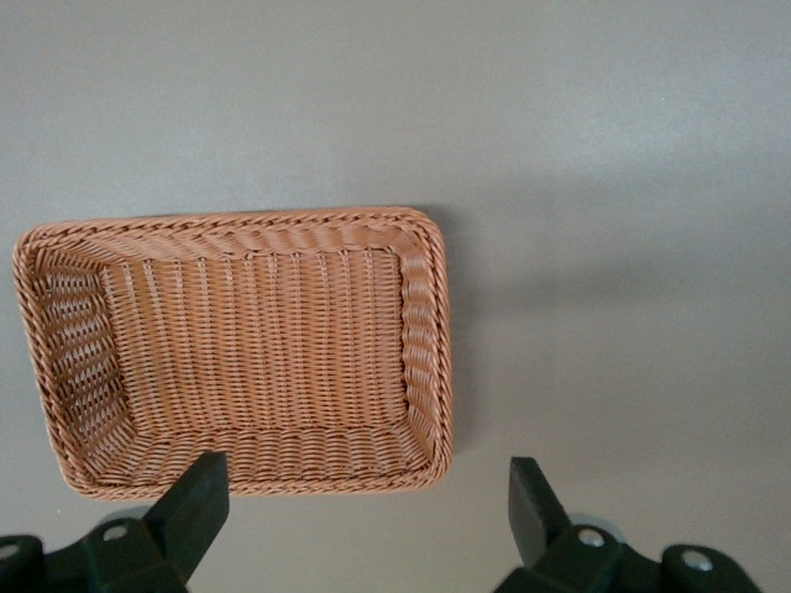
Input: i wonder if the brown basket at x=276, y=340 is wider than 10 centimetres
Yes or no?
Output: yes
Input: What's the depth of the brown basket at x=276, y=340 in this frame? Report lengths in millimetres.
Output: ~451 millimetres
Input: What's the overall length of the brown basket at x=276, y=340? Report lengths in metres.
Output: ~0.345 metres
